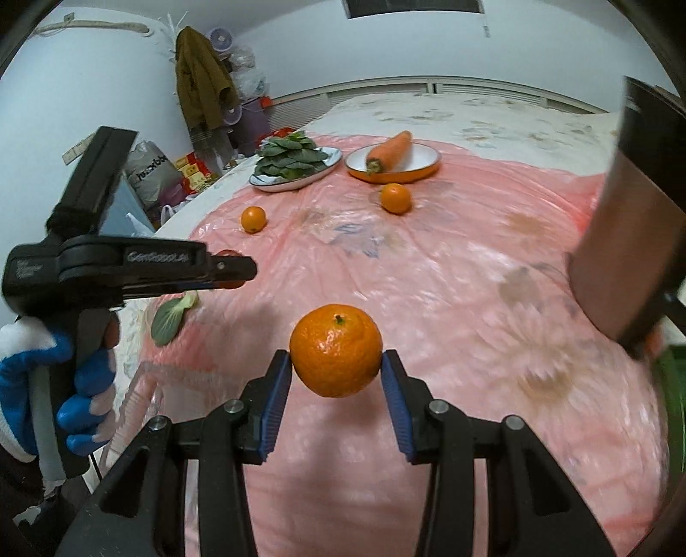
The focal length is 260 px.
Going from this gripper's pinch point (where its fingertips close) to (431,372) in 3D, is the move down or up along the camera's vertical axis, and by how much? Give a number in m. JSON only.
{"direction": "down", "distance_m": 0.024}

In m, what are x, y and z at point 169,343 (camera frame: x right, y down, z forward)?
(-0.186, 0.063, 0.248)

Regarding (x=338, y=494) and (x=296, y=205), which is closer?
(x=338, y=494)

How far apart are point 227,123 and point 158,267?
1957 millimetres

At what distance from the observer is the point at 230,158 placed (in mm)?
1716

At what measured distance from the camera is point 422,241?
0.895 feet

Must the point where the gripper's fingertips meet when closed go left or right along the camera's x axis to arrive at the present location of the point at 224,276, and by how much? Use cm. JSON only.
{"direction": "left", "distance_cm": 7.7}

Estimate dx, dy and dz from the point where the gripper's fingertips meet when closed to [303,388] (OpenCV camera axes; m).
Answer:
(-0.025, 0.039, 0.056)

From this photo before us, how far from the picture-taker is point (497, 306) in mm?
195

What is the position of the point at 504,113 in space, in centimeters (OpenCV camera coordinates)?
(60.8, -62.5, 64.7)

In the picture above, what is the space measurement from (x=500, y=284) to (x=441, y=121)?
64.7 centimetres

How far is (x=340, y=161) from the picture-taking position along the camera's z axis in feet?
1.540

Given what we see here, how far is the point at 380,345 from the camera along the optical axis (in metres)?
0.119

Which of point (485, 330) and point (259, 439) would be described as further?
point (485, 330)

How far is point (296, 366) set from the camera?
0.115 metres

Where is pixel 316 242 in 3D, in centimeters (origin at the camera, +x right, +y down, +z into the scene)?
(-2.3, -5.3, 30.7)

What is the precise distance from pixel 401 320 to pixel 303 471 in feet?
0.448

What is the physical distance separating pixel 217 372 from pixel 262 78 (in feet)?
7.455

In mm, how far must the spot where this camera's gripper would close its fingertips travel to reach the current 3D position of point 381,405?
62

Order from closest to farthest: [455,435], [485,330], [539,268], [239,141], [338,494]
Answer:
[455,435]
[338,494]
[485,330]
[539,268]
[239,141]

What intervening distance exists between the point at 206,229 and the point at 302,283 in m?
0.226

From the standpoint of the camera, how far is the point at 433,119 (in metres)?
0.638

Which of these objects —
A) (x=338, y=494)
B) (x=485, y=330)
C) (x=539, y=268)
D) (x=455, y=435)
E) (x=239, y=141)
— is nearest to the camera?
(x=455, y=435)

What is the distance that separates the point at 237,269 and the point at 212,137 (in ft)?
6.171

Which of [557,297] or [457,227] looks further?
[457,227]

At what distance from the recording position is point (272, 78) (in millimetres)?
1589

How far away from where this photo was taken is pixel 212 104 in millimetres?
1243
